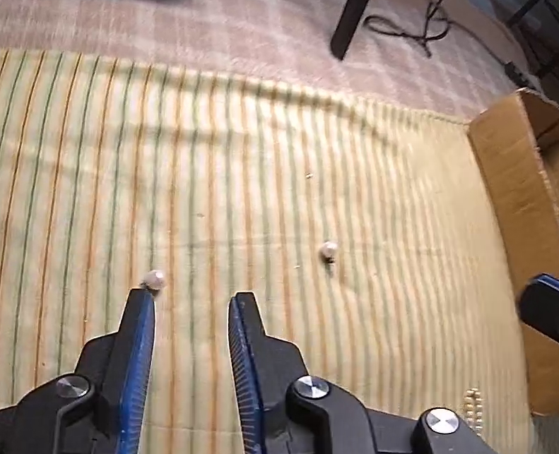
How far from the camera would you say pixel (150, 309) is? Answer in a sentence. -> The range from the camera to pixel (150, 309) is 111 mm.
What distance is pixel (22, 8) from the camera at? Answer in a sentence. -> Judging by eye, pixel (22, 8) is 195 mm from the camera.
Depth estimate for pixel (327, 359), please. Answer in a sentence. -> The camera sees pixel (327, 359) at a depth of 212 mm.
What's the camera's distance to pixel (420, 179)? Answer in a sentence. -> Pixel (420, 179) appears at a camera distance of 300 mm.
Estimate the camera's range to pixel (35, 254). Answer in a sentence. -> The depth at pixel (35, 254) is 159 mm.
dist pixel (420, 179) to pixel (327, 359)? Answer in a sentence. -> The vector from pixel (420, 179) to pixel (327, 359) has a length of 152 mm.
How far is pixel (35, 254) to pixel (169, 210)? Answer in a sentence. -> The distance separating pixel (35, 254) and pixel (169, 210) is roughly 65 mm.
